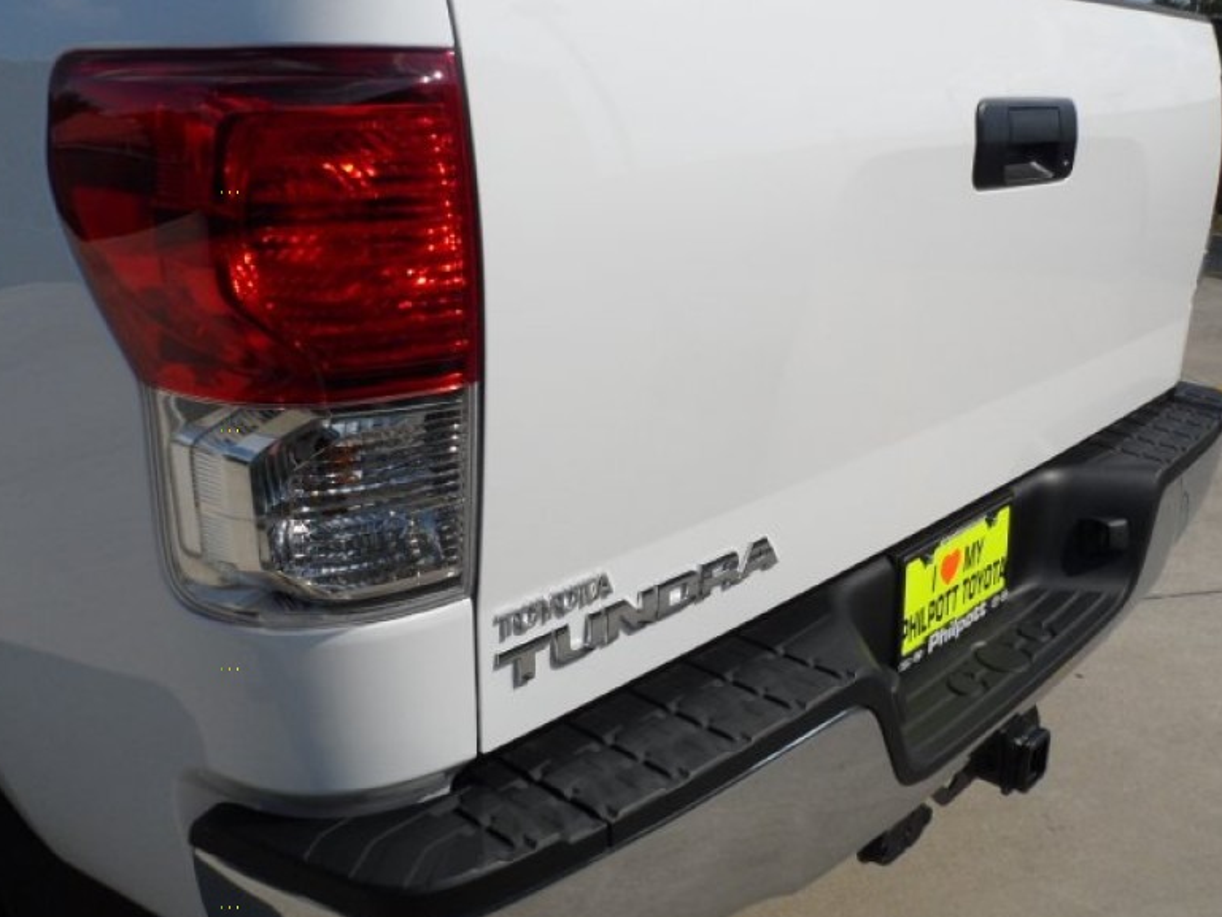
Range to the yellow dealer license plate? No need to be exact.
Answer:
8 feet
How far is the taillight lens @ [290, 307] from where the picture was taken? No need to be exact.
Answer:
6 feet
how far apart the yellow dealer license plate @ [952, 587] and the chrome rear bumper @ [680, 843]
No need to be exact.
Answer:
2 feet
